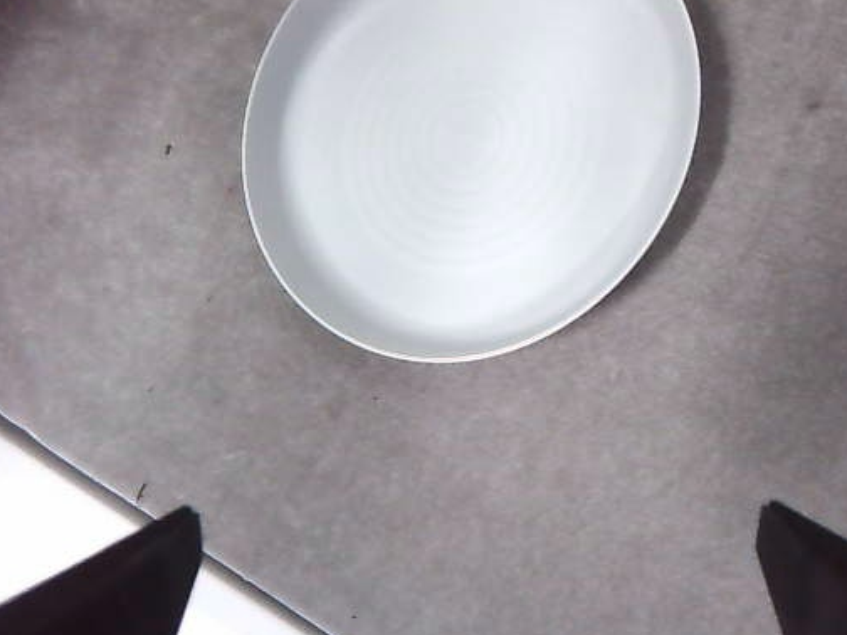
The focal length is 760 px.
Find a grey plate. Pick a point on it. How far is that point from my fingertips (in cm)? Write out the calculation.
Where the fingertips would meet: at (485, 529), depth ≈ 12.3 cm
Grey plate: at (476, 138), depth ≈ 30.1 cm
Ahead = object depth - fingertip depth = 30.1 - 12.3 = 17.8 cm
Right of the fingertips ≈ -0.2 cm
Down from the fingertips ≈ -11.3 cm
Straight-line distance = sqrt(ahead^2 + right^2 + down^2) = sqrt(17.8^2 + (-0.2)^2 + (-11.3)^2) = 21.1 cm
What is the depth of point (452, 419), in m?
0.29
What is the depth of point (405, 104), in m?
0.31
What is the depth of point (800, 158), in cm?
26.3
